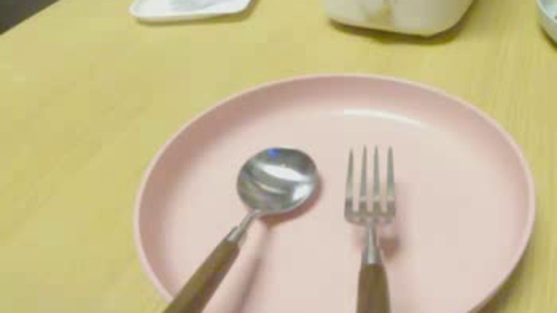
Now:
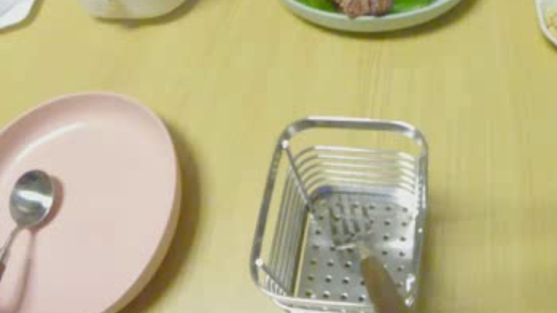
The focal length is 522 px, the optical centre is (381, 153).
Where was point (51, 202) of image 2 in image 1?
[308, 190]
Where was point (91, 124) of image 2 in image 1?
[362, 117]
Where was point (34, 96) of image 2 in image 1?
[259, 84]
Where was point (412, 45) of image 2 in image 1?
out of view
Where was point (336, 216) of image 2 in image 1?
out of view
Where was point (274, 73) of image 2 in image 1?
out of view
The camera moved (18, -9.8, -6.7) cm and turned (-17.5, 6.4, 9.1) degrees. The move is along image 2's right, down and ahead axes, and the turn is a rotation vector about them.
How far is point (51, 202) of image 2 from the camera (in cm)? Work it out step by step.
Match in image 1: (308, 190)
Lens distortion: too large to triangulate
Depth by eye ≈ 34.7 cm
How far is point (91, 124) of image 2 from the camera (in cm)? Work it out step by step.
Match in image 1: (362, 117)
Lens distortion: too large to triangulate
Depth by eye ≈ 39.0 cm
